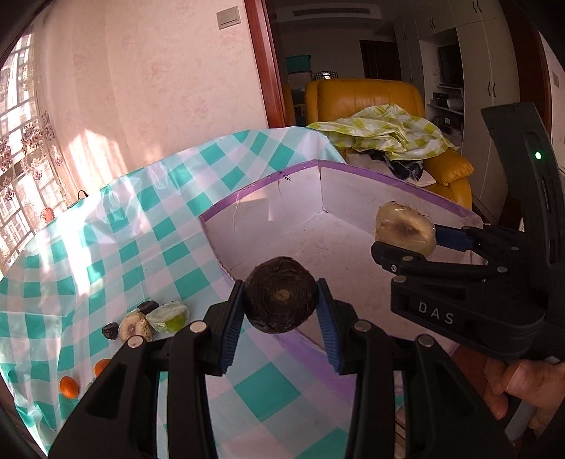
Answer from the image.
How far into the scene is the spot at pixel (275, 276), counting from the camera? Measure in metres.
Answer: About 0.111 metres
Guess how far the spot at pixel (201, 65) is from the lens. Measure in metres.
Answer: About 0.629 metres
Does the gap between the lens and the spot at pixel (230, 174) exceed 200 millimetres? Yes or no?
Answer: Yes
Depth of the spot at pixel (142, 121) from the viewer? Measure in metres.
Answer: About 0.799 metres
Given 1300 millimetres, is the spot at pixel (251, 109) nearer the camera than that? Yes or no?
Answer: Yes
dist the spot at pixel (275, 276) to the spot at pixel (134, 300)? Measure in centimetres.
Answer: About 36.5 centimetres
